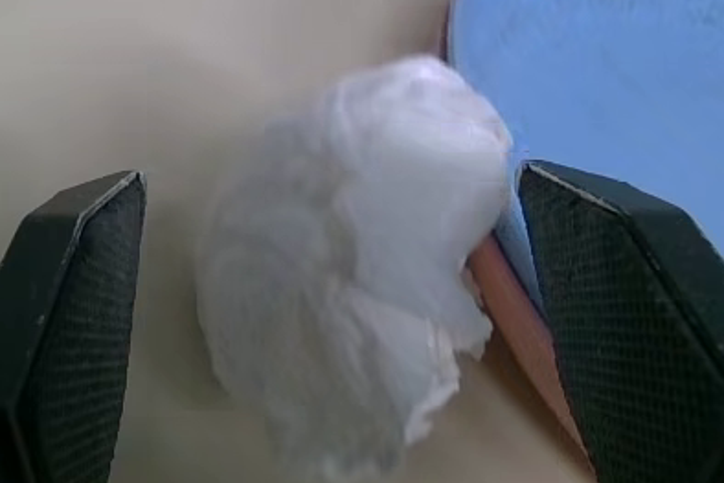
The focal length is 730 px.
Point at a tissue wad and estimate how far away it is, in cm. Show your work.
Location: (357, 245)
Edges: (318, 476), (371, 68)
Size in pixels = √((371 - 318)² + (476 - 68)²) = 411 px
Actual size ≈ 5.7 cm
Distance from the camera = focal length · actual size / size in pixels = 730 · 5.7 / 411 = 10.1 cm
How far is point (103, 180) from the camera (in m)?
0.094
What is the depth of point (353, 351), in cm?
8.9
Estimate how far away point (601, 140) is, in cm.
18.9
